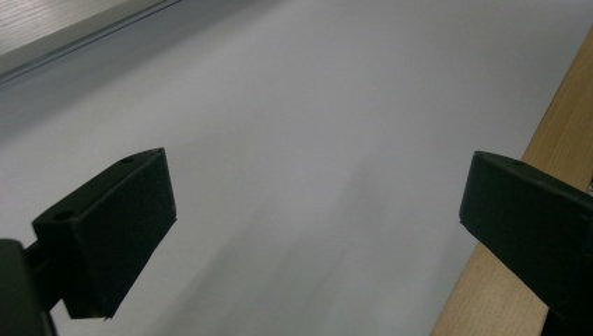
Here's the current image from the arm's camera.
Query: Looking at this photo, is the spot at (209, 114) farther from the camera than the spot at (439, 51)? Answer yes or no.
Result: No
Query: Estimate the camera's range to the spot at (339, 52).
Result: Approx. 0.210m
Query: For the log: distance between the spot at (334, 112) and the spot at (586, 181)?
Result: Approx. 0.143m
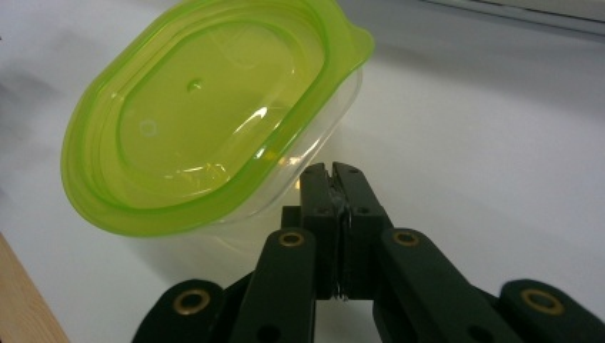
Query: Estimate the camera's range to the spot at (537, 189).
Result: Approx. 0.120m
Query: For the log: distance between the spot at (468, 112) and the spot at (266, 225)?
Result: Approx. 0.105m
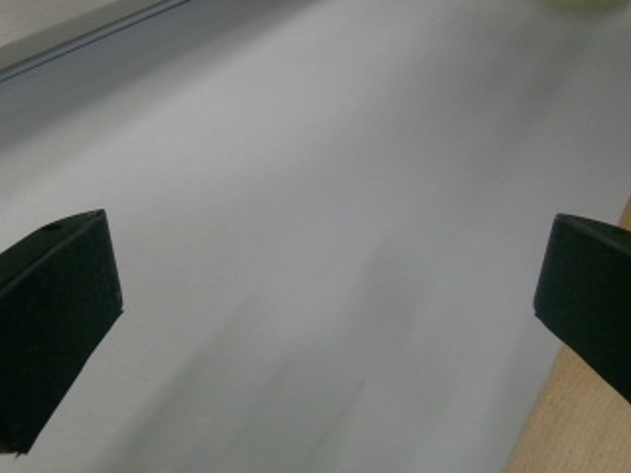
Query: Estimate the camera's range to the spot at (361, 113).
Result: Approx. 0.208m
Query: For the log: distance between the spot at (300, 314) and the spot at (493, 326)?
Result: Approx. 0.067m
